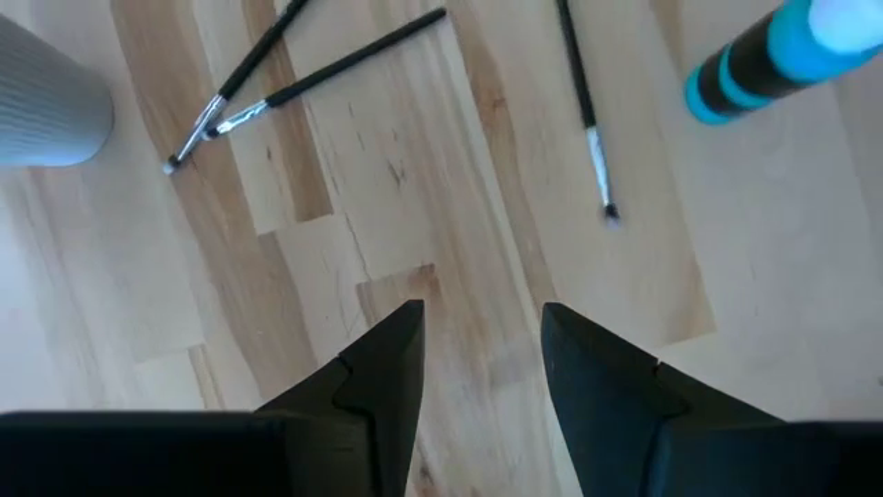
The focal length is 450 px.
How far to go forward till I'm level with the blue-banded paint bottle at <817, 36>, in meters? 0.070
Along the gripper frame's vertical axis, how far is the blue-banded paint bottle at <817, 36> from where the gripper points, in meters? up by 0.073
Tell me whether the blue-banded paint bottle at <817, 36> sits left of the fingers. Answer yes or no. no
